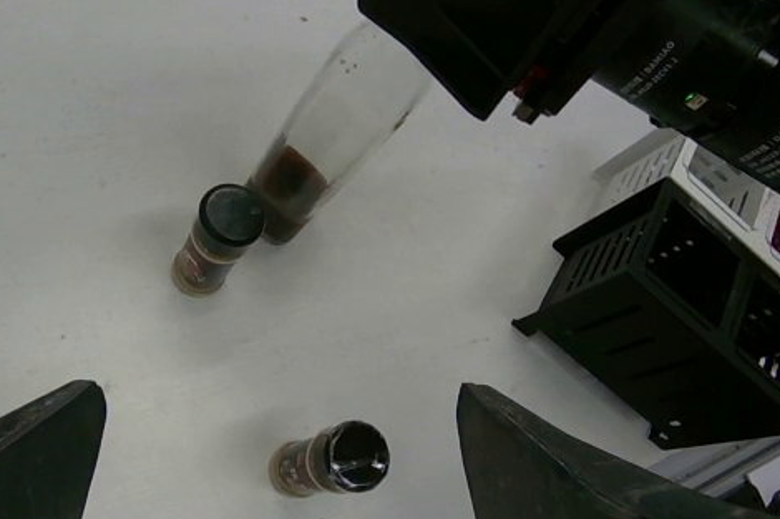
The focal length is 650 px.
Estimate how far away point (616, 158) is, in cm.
63.5
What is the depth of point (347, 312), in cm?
51.6
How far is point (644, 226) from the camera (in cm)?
49.8
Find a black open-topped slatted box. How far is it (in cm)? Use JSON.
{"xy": [666, 307], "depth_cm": 46.1}
